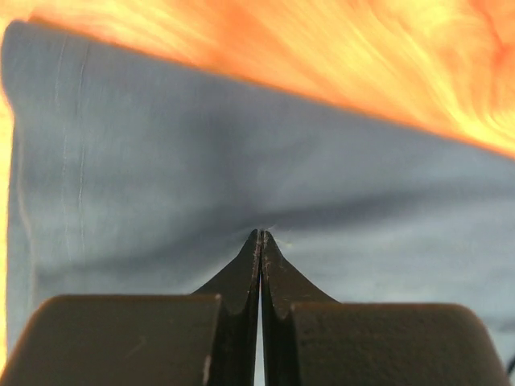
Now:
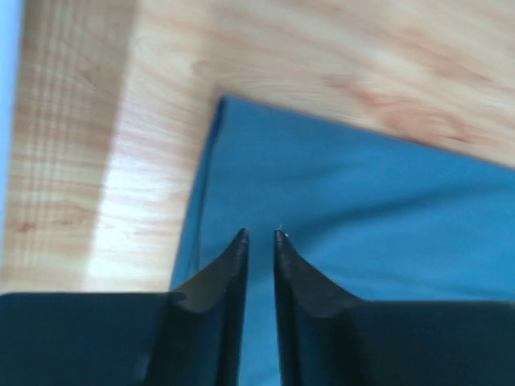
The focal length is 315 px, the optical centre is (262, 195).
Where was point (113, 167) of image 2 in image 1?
out of view
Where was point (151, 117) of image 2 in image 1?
out of view
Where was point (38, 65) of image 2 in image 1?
out of view
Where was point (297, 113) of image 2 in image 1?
out of view
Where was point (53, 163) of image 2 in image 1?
out of view
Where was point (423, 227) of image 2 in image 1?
[465, 189]
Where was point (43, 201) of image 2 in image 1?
out of view
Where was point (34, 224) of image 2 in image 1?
out of view
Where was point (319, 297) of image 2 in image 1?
on the gripper
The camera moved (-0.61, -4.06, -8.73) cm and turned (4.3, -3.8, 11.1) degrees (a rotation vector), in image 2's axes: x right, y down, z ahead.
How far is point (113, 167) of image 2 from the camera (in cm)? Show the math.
In image 1: out of view, so can't triangulate
Depth ≈ 18.9 cm
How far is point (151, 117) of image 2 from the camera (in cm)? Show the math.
In image 1: out of view, so can't triangulate
Depth ≈ 18.5 cm
